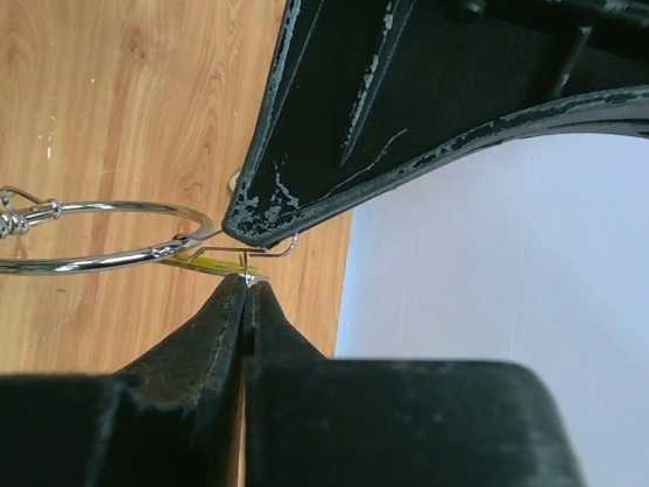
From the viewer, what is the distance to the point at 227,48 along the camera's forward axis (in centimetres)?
50.5

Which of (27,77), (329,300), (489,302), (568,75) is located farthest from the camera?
(329,300)

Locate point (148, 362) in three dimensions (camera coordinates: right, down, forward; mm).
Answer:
(-30, 21, 84)

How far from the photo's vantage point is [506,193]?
2.278ft

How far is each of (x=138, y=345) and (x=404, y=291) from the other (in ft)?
1.364

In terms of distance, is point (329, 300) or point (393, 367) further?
point (329, 300)

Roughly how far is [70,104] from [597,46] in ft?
1.178

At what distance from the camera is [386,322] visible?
75.1 centimetres

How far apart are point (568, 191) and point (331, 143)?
615 millimetres

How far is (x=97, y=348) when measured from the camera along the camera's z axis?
15.72 inches

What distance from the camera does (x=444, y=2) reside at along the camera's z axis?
115 mm

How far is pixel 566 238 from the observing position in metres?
0.654

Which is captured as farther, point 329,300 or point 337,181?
point 329,300

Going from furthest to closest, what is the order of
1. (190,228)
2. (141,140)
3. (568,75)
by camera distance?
(190,228) > (141,140) > (568,75)

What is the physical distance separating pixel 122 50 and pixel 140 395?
42.1cm

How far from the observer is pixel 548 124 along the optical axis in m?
0.115

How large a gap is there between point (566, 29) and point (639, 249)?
600 millimetres

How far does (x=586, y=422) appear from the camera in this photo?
2.047 ft

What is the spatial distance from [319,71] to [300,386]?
0.103 meters

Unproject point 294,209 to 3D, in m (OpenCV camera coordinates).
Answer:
(-0.008, -0.009, 0.130)

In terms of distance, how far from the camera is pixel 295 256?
650 millimetres

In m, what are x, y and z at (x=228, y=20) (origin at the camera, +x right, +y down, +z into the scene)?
(-0.100, -0.232, 0.504)
